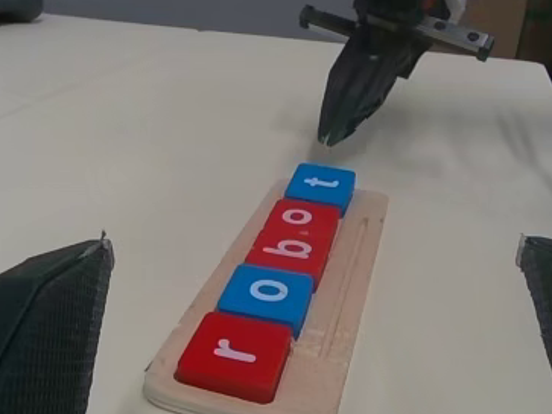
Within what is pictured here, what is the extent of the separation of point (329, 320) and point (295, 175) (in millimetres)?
118

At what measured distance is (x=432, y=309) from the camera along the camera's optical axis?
0.235 metres

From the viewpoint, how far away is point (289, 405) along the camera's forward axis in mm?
176

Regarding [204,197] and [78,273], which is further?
[204,197]

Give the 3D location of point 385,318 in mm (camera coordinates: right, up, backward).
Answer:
(41, -42, -228)

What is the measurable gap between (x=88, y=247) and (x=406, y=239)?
21.0 centimetres

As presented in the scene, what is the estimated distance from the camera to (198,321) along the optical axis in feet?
0.689

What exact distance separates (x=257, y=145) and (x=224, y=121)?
0.169 feet

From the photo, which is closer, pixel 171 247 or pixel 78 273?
pixel 78 273

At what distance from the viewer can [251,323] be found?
0.662 ft

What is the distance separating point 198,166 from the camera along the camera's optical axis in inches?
13.68

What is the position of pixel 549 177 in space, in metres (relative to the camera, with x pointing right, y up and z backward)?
(0.165, 0.018, -0.361)

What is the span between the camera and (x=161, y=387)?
0.592ft

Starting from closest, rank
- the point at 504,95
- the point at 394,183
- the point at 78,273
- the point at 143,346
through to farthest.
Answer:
the point at 78,273 < the point at 143,346 < the point at 394,183 < the point at 504,95

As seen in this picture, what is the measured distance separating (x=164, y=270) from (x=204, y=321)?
56 mm

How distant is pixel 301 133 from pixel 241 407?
258 mm

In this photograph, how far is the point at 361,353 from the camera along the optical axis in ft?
0.687

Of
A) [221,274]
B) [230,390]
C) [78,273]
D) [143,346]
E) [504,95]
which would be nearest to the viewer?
[78,273]

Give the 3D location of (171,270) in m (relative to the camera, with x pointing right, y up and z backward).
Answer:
(-0.044, -0.026, -0.250)

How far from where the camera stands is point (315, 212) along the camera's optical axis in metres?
0.281

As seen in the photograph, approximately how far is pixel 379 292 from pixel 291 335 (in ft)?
0.192

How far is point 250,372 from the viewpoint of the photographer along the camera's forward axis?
181 mm

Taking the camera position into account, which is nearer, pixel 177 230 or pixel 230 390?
pixel 230 390
